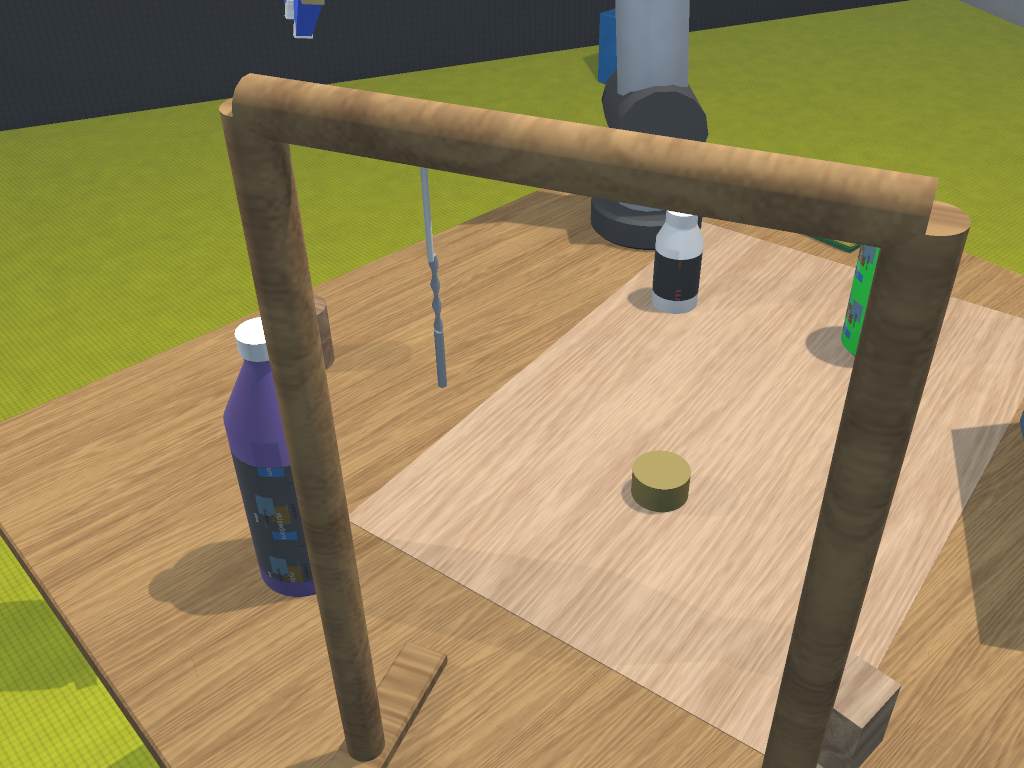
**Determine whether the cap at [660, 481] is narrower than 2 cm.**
no

